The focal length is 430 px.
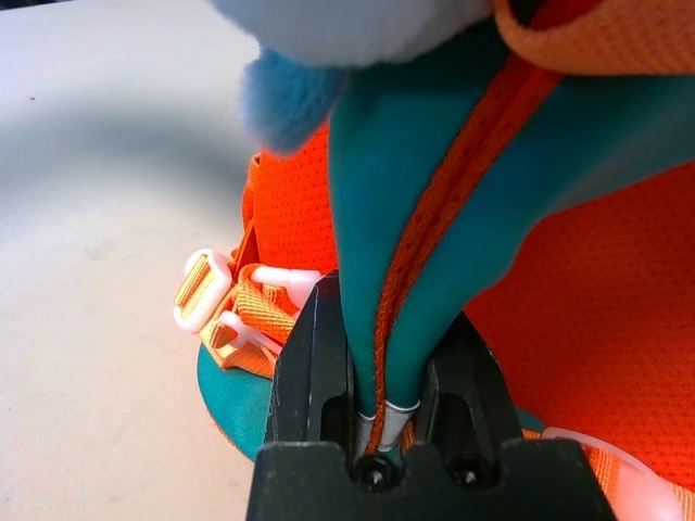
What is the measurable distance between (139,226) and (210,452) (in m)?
0.171

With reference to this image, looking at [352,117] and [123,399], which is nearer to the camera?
[352,117]

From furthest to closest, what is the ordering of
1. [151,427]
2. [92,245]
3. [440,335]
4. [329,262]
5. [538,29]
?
[92,245]
[151,427]
[329,262]
[440,335]
[538,29]

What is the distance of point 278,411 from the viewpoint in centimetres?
7.3

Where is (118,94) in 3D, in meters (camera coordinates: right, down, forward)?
(-0.229, -0.169, 0.434)

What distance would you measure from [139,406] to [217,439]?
43 mm

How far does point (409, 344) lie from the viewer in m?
0.081

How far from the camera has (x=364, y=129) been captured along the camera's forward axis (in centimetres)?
6.0

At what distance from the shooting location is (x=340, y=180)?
0.220ft

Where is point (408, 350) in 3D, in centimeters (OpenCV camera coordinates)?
(1.3, 1.7, 8.1)

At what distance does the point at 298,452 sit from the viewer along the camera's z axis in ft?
0.206

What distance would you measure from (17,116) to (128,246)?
0.727ft

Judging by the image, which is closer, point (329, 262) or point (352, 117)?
point (352, 117)

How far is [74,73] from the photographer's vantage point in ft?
1.514

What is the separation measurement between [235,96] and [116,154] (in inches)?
5.95

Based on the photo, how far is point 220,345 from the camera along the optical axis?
0.495ft

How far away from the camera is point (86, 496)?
18.1 cm

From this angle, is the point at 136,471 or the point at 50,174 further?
the point at 50,174

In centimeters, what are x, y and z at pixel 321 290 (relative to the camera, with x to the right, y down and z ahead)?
(-0.5, 0.7, 10.4)

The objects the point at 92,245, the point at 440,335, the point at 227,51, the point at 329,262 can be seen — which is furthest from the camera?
the point at 227,51

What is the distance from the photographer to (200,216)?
0.313m

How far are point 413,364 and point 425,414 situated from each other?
1.1 cm

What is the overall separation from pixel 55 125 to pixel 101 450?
0.319m
